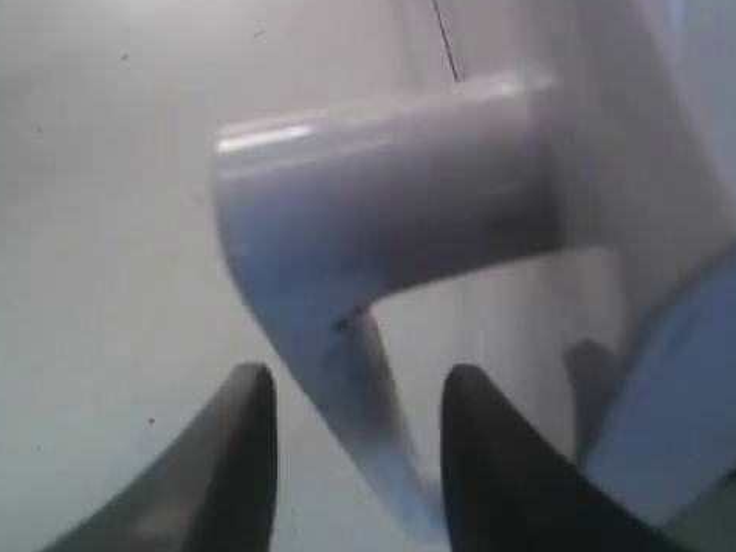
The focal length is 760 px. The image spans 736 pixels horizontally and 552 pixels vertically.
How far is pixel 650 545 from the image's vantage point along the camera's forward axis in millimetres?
77

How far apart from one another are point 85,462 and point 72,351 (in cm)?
5.2

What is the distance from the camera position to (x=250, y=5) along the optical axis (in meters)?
0.431

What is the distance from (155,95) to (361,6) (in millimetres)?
124

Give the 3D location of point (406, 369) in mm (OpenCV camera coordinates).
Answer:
(16, 38, 317)

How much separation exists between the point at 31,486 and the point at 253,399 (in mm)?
255

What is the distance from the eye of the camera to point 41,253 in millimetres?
370

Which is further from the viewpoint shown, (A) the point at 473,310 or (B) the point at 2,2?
(B) the point at 2,2

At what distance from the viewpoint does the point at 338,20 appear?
416mm

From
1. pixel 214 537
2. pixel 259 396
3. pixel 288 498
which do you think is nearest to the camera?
pixel 214 537

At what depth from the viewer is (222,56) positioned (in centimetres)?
41.6

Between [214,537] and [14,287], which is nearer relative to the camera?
[214,537]

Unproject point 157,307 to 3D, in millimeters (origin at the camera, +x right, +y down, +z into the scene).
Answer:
(-96, 14, 347)

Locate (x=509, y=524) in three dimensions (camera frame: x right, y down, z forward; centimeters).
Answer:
(1.4, 2.5, 8.0)

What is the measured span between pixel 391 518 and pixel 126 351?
137 millimetres

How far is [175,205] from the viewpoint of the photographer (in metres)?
0.372

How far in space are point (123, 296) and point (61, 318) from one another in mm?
30

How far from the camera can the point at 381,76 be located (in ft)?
1.285

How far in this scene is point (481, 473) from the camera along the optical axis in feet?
0.298

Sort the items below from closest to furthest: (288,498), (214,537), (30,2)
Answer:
(214,537) < (288,498) < (30,2)

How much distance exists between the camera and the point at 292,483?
0.302m

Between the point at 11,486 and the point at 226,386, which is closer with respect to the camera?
the point at 226,386

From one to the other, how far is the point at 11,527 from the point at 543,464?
0.283m
